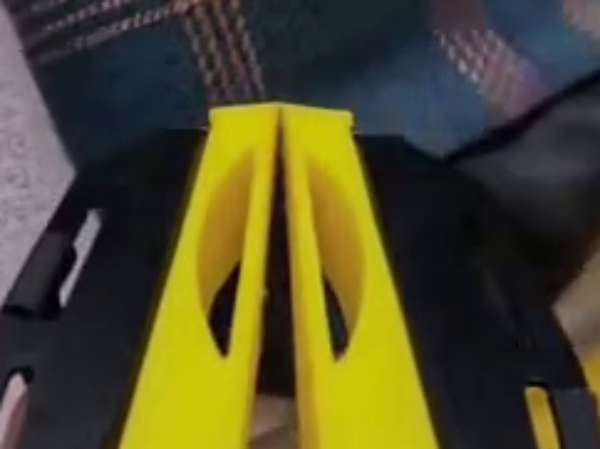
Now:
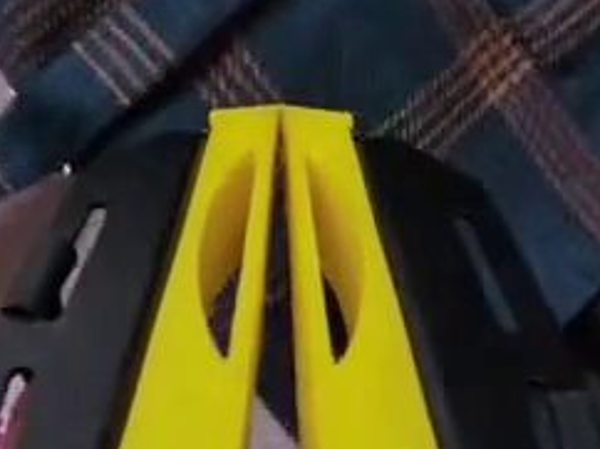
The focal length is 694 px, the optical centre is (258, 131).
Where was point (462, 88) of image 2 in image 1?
out of view
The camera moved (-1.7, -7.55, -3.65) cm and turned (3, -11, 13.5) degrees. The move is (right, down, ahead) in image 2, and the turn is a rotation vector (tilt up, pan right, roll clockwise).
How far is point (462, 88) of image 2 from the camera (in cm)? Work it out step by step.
In image 1: out of view, so can't triangulate
Depth by eye: about 27.5 cm
